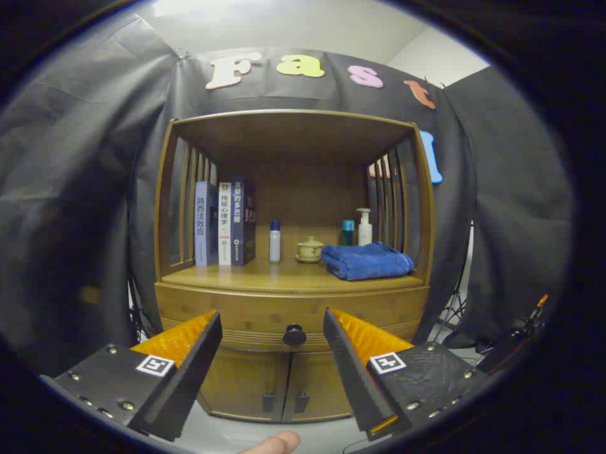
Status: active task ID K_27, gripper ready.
Am I right that the folded blue towel at pixel column 366, row 260 is closer to the camera than the lidded ceramic cup at pixel column 310, row 250, or not? Write 1 for yes and 0 for no.

1

Identify the one closer to the camera: the round dark knob at pixel column 294, row 335 or the small white bottle at pixel column 275, row 241.

the round dark knob

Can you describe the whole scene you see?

You are facing a wooden cabinet with an open shelf that holds three upright books, a few bottles, a small lidded cup and a folded towel. Dark sheeting hangs around it, with colourful letters fixed above. Your two gripper jaws reach in from the bottom of the view.

Can you tell how far the point at pixel column 257, row 276 is from the camera?

about 410 mm

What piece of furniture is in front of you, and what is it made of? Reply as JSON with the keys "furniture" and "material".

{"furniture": "cabinet", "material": "wood"}

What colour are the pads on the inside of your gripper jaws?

The pads are orange.

Compute the depth of the pump bottle at pixel column 363, row 227 in camera coordinates.

about 632 mm

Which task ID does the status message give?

The active task ID is K_27.

